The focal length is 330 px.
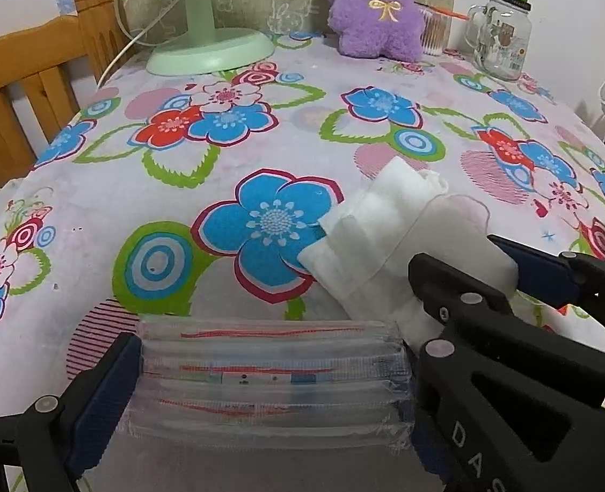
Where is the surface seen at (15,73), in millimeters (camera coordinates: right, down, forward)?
(-507, -323, 367)

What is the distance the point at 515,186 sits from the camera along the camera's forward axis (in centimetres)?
21.5

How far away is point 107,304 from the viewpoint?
0.139 metres

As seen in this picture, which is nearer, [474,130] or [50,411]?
[50,411]

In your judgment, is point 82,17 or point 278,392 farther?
point 82,17

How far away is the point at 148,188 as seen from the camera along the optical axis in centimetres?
19.5

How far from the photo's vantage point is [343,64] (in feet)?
1.171

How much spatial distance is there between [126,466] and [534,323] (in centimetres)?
20.1

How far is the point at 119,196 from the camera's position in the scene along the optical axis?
0.189 metres

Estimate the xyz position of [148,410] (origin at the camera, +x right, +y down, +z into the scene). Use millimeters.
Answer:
(-50, 55, 92)

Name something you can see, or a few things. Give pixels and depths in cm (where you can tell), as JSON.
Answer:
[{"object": "pouch", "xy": [385, 238], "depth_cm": 14.1}, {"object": "glass mug jar", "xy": [501, 34]}]

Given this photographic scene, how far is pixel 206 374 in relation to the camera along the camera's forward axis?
0.099m

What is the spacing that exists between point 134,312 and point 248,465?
0.087 metres

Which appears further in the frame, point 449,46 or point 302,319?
point 449,46

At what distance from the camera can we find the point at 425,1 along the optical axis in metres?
0.428

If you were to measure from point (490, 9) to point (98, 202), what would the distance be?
55.5 cm

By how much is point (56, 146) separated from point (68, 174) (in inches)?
2.64

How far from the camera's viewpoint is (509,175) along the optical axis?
0.224m
